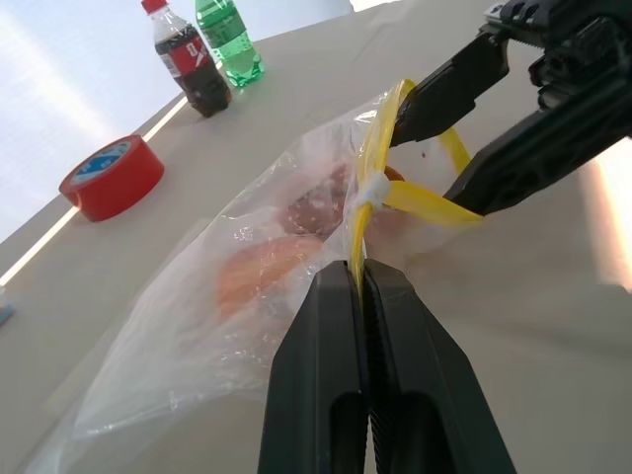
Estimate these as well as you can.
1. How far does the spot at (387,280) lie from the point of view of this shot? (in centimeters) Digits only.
8.0
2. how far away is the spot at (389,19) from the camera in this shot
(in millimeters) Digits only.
556
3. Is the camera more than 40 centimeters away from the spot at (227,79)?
Yes.
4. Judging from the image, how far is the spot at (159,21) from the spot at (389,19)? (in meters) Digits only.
0.314
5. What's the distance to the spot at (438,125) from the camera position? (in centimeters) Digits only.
20.3
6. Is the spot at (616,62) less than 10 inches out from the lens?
Yes.
